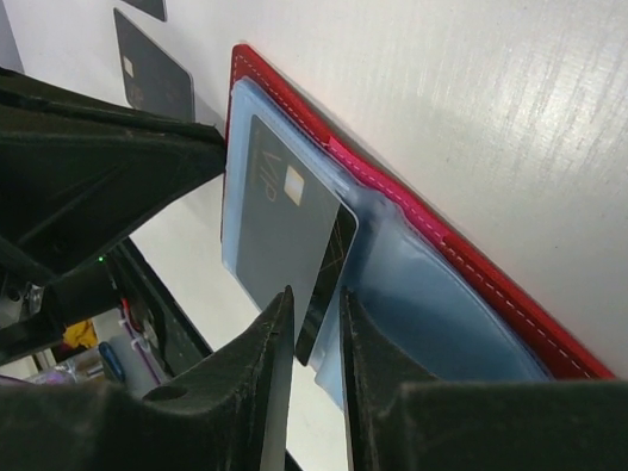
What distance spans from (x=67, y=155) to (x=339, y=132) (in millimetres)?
99

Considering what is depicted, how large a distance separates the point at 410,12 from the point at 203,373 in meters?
0.088

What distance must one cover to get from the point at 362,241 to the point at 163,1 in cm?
14.3

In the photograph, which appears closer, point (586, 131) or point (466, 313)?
point (586, 131)

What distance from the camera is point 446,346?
0.391 feet

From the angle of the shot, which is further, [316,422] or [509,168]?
[316,422]

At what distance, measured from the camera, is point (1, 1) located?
535 mm

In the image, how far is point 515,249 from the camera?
10.2 centimetres

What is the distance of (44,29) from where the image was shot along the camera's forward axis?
39.0cm

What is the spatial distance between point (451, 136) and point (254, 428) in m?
0.075

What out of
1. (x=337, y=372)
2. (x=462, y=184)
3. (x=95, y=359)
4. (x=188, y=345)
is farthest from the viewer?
(x=95, y=359)

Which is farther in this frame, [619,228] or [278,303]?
[278,303]

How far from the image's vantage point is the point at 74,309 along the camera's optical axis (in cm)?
44.4

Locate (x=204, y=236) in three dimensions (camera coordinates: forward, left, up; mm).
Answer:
(258, 59, -1)

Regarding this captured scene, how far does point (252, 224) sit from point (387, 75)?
84 millimetres

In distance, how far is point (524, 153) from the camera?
9.3 centimetres

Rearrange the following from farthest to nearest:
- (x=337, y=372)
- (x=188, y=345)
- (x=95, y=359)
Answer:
(x=95, y=359), (x=188, y=345), (x=337, y=372)

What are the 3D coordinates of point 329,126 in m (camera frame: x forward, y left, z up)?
(0.135, -0.005, 0.031)

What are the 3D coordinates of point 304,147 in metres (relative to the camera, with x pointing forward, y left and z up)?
(0.136, 0.003, 0.026)

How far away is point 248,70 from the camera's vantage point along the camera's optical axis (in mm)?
159

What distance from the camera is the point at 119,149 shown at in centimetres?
17.2

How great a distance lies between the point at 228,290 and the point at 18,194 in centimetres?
11.4

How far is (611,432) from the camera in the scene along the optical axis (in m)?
0.031
